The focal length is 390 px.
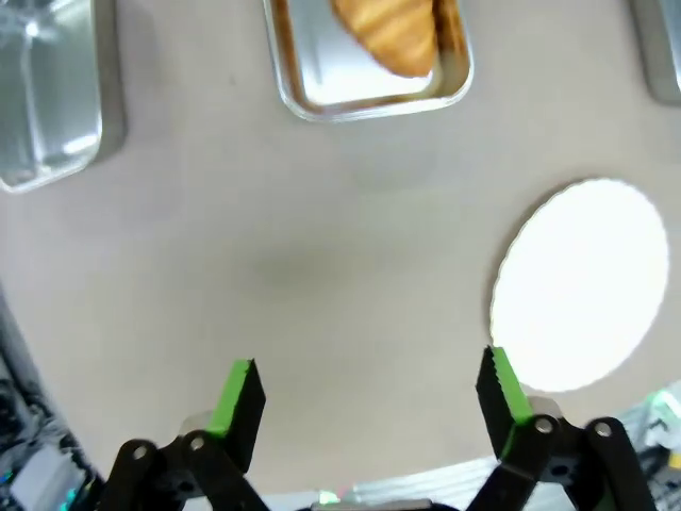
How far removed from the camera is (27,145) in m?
0.260

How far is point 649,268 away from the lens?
0.314 m

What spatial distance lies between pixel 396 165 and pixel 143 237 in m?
0.222

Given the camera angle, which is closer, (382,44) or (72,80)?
(382,44)

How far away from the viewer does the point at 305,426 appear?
36.7cm

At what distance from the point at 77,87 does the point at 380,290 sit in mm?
325

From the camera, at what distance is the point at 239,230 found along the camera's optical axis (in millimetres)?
306

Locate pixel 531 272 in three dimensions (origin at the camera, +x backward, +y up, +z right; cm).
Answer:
(-31.3, -0.9, 16.8)

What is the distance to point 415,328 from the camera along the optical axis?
1.104 feet

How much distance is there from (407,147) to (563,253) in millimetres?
172

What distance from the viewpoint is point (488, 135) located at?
28.8 centimetres

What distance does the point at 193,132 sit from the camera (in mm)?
281

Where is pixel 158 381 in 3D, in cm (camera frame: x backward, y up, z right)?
(-34.8, -12.2, -18.5)

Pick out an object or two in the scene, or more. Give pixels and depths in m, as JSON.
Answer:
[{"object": "bread", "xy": [394, 32], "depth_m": 0.228}]

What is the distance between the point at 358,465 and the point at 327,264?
9.30 inches

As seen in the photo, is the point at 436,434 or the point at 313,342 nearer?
the point at 313,342

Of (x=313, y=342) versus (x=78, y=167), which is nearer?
(x=78, y=167)

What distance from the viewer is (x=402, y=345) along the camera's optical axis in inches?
13.44
